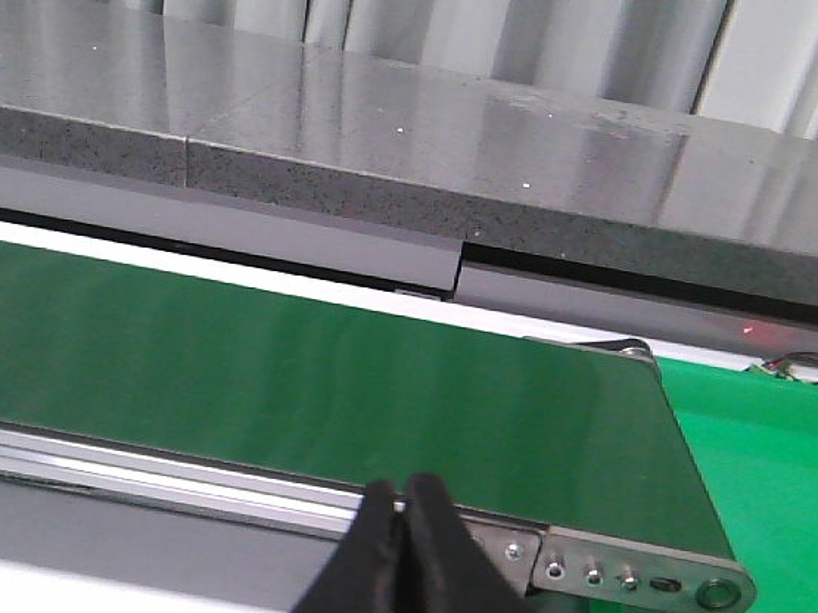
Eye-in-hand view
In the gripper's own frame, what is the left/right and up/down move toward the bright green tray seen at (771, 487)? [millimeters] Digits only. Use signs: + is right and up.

(222, -171)

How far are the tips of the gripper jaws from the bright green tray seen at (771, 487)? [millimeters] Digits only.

402

